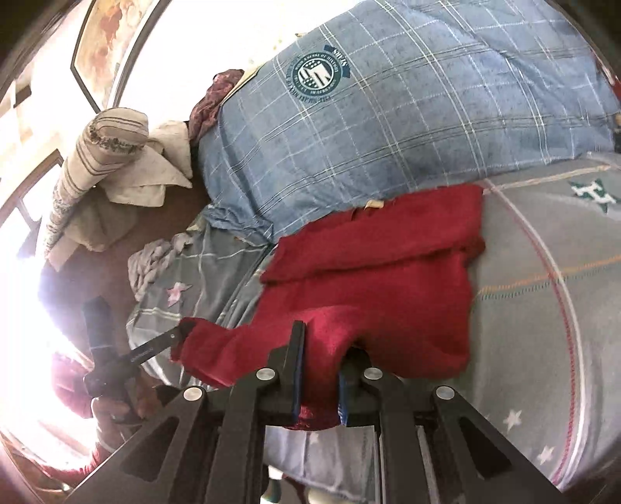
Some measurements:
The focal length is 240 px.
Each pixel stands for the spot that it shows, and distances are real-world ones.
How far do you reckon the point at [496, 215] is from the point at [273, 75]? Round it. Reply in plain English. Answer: That's roughly 57 centimetres.
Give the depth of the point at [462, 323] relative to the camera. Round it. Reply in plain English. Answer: Around 18 centimetres.
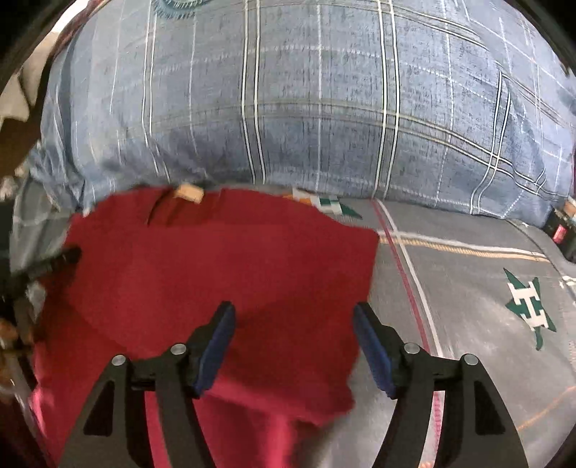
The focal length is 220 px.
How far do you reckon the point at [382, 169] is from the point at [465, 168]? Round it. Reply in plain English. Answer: That's roughly 12 centimetres.
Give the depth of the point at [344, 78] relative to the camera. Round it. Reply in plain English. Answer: Around 19 centimetres.
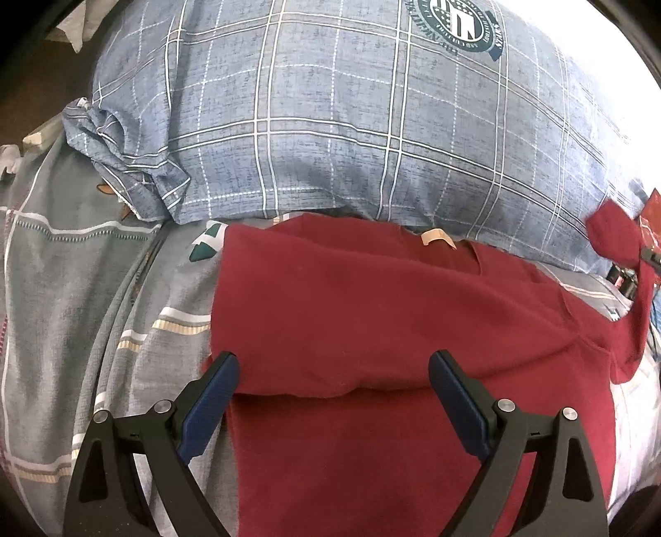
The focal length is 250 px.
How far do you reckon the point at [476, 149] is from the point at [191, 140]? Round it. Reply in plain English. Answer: That's roughly 36 centimetres.
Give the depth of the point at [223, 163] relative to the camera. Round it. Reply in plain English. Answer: Around 27 centimetres.
